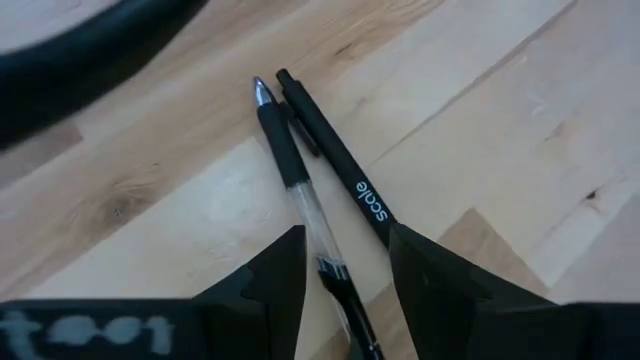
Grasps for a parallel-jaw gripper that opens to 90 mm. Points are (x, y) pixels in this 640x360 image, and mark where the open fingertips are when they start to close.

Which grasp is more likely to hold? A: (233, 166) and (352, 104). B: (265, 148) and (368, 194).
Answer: A

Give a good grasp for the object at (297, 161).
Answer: [[266, 200], [363, 144]]

